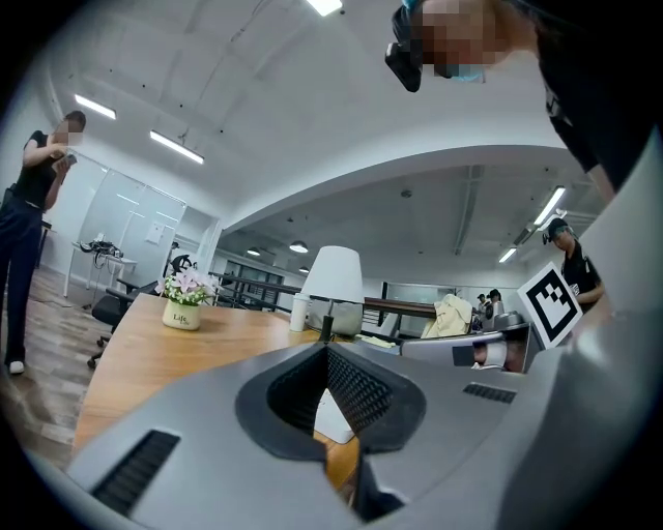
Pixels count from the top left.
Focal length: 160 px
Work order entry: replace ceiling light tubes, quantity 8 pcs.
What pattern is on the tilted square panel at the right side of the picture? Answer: It has a blocky black-and-white pattern like a fiducial marker, with a white border.
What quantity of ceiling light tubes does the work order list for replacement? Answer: The work order lists 8 pcs.
Find the depth of the spot at pixel (219, 328). Give it in centimeters. Answer: 47.8 cm.
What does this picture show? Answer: A fisheye view past a grey gripper shows a wooden table with a potted bunch of flowers and a white-shaded lamp, in a bright office-like room with several people around.
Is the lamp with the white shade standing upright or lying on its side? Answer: It is standing upright.
